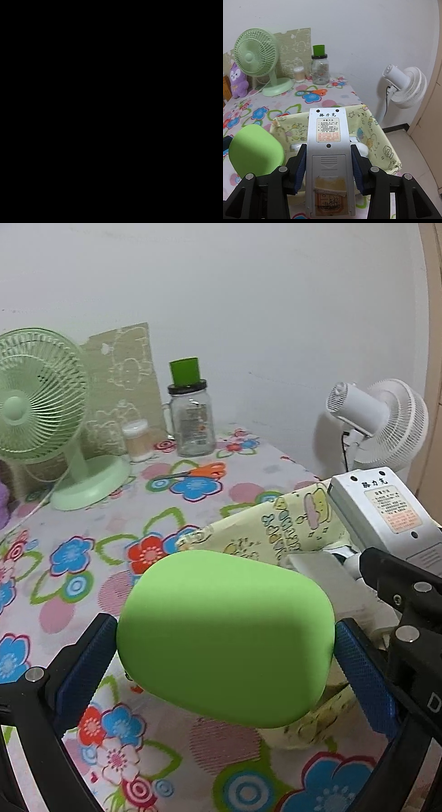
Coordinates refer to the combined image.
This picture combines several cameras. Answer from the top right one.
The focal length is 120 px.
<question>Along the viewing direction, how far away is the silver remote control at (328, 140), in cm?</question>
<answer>The silver remote control at (328, 140) sits about 11.1 cm away.</answer>
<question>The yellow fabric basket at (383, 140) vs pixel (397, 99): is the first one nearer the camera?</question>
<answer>Yes</answer>
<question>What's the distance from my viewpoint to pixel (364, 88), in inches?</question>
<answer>30.4 in, roughly.</answer>
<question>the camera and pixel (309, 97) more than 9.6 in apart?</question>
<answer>Yes</answer>
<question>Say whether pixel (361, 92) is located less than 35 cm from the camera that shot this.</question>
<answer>No</answer>
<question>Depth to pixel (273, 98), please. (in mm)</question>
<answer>I'd say 459 mm.</answer>
